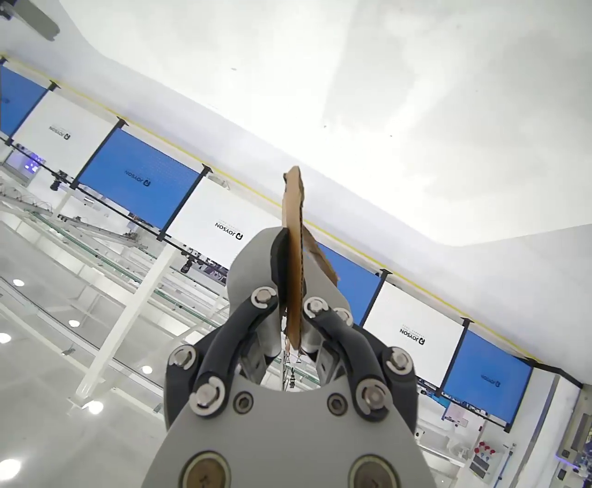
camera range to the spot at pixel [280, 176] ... 202.3 cm
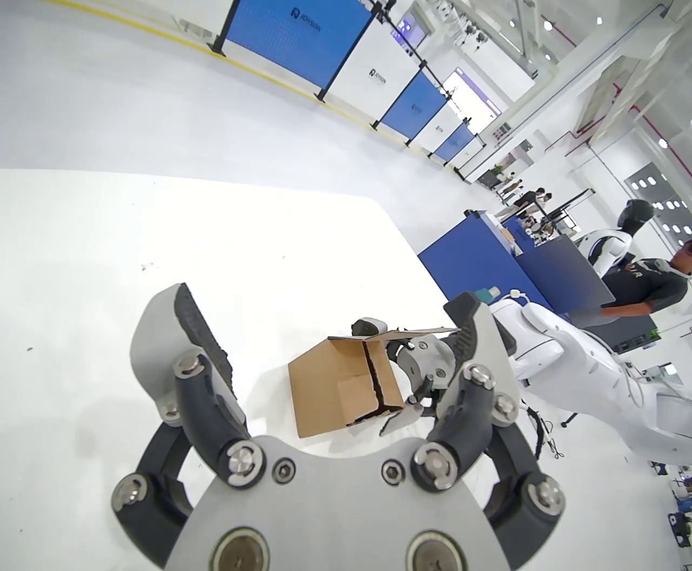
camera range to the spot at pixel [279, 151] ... 196.5 cm
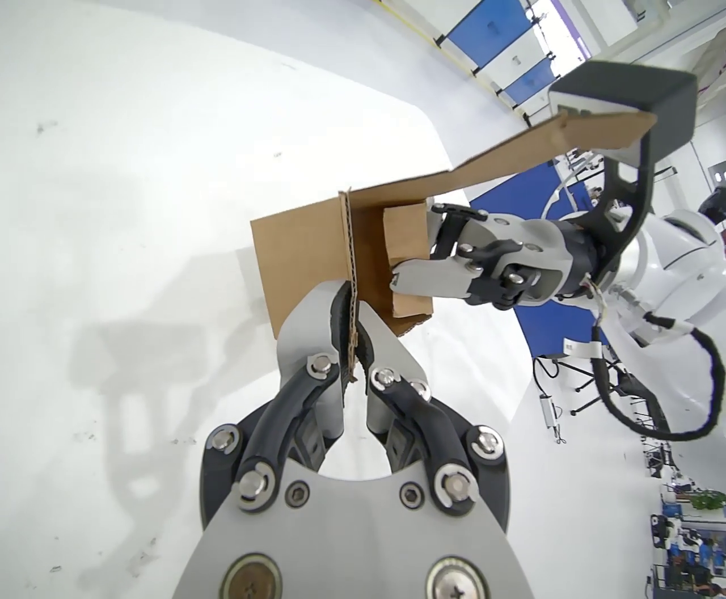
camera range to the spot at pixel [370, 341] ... 10.2 cm
